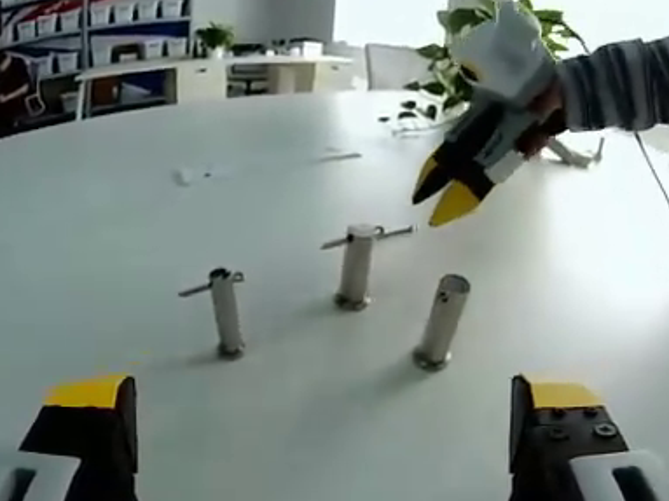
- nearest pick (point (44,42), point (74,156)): point (74,156)
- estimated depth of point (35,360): 0.188 metres
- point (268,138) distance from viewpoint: 0.646 metres
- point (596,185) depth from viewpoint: 0.614 metres
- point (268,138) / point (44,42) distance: 5.066 metres
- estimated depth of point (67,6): 3.109 metres
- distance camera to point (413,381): 0.223 metres
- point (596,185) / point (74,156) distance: 1.014 metres
